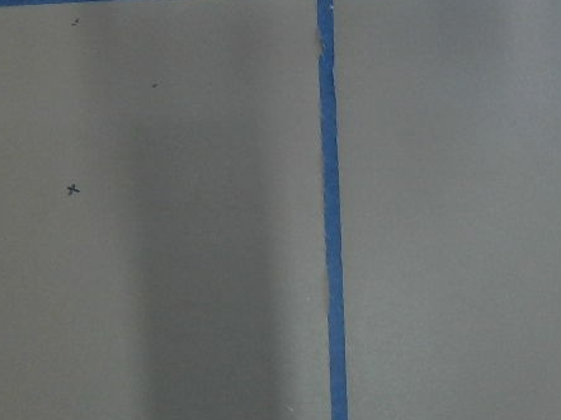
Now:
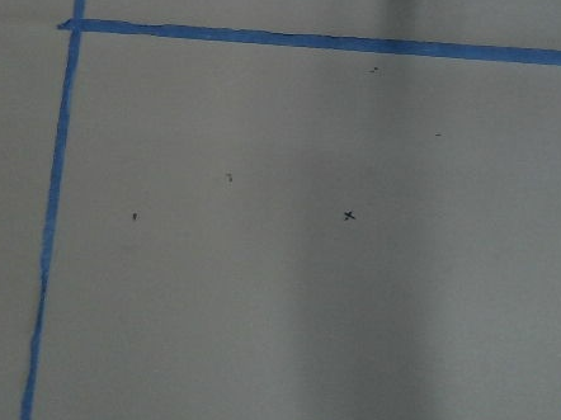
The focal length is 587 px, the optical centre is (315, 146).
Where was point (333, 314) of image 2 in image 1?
[70, 298]
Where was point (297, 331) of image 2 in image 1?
[35, 324]
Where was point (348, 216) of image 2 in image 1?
[71, 190]
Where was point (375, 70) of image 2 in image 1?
[76, 22]
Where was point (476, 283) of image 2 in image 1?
[215, 239]
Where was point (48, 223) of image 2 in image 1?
out of view
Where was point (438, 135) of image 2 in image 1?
[154, 85]
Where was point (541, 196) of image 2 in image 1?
[268, 135]
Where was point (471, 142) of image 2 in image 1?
[189, 88]
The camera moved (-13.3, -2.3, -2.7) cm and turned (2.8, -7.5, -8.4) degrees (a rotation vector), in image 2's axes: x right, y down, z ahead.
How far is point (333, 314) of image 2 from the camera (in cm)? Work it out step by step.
Match in image 1: (70, 298)
Lens distortion: small
Without the rotation = (70, 298) rotated by (-2.8, 7.5, 8.4) degrees = (133, 290)
Shift in x = 133 - 333 = -200 px
Pixels from centre = 133 - 315 = -182 px
Depth = (focal length * move right - pixels from centre * move ahead) / shift = (587 * (-13.3) - (-182) * (-2.7)) / (-200) = (-7807.1 - 491.4) / (-200) = -8298.5 / (-200) = 41.5 cm
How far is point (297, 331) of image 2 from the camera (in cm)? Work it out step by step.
Match in image 1: (35, 324)
Lens distortion: small
Without the rotation = (35, 324) rotated by (-2.8, 7.5, 8.4) degrees = (97, 309)
Shift in x = 97 - 297 = -200 px
Pixels from centre = 97 - 315 = -218 px
Depth = (focal length * move right - pixels from centre * move ahead) / shift = (587 * (-13.3) - (-218) * (-2.7)) / (-200) = (-7807.1 - 588.6) / (-200) = -8395.7 / (-200) = 42.0 cm
